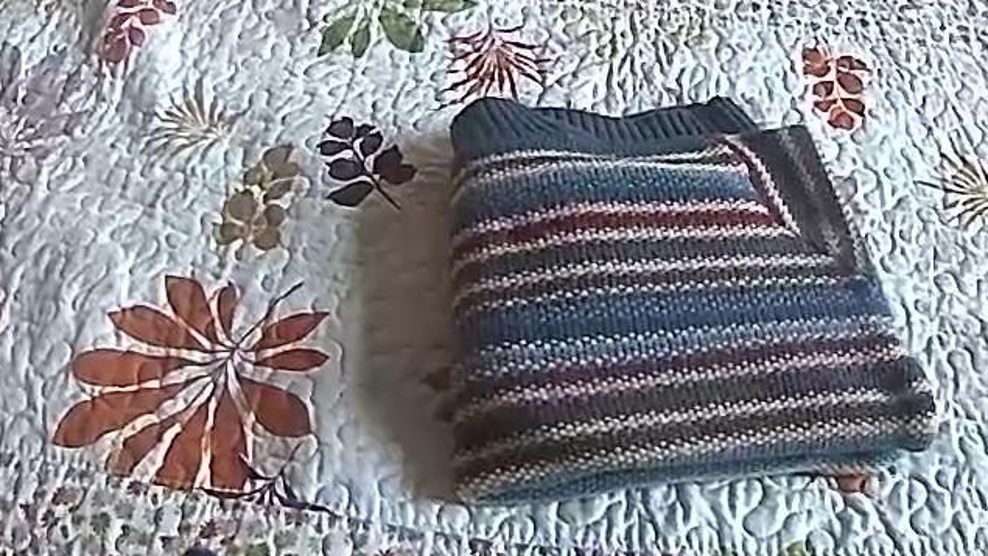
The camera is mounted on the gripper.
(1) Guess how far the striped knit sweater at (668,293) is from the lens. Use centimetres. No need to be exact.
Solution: 52
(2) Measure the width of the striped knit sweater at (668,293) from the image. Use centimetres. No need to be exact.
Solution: 24
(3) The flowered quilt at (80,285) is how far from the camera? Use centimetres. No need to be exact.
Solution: 54
